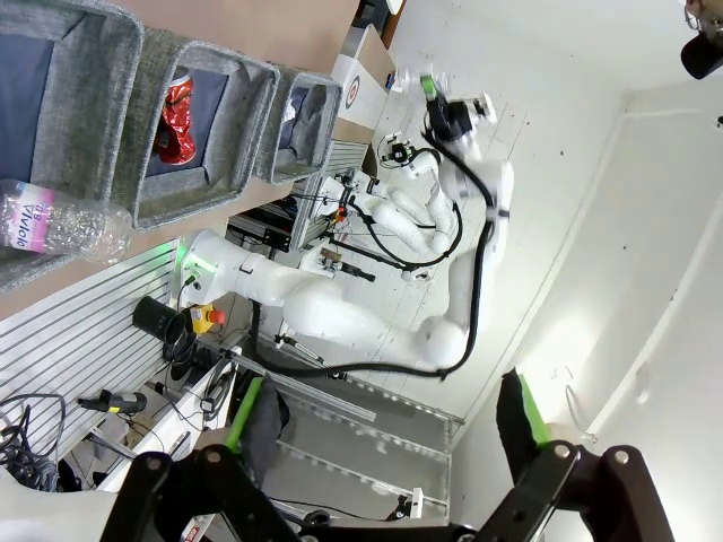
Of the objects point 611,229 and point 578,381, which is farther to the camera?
point 611,229

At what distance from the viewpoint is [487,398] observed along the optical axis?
3.969 m

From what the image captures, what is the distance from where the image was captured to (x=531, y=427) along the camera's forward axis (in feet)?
0.335

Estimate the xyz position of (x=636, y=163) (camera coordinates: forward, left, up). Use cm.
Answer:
(258.6, -209.8, 88.0)

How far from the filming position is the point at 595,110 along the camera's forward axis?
3.040 m

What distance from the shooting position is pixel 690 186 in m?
1.810

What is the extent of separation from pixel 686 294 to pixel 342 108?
1.984 meters

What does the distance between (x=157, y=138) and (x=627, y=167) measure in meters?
3.343

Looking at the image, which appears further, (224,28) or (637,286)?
(637,286)

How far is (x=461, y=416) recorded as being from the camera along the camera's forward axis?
4.260m

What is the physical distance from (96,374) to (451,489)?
3527mm

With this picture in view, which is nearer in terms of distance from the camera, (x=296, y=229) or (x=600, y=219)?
(x=296, y=229)

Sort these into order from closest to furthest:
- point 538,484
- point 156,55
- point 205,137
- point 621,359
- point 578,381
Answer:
point 538,484
point 156,55
point 205,137
point 621,359
point 578,381

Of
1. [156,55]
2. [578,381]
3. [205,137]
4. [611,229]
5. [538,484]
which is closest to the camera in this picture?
[538,484]

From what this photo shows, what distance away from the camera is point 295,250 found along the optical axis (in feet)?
7.044

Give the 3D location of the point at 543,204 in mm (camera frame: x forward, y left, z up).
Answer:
(3412, -1614, 650)

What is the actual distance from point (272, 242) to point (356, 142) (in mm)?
871

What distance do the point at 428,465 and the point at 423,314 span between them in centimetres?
148.3

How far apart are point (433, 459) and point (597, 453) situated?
2.124 m

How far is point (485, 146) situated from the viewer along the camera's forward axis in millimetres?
3380

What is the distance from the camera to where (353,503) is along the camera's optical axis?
2.947 m

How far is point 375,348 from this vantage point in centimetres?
93.2

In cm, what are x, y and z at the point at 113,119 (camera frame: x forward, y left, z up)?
(29.3, 22.0, 13.9)
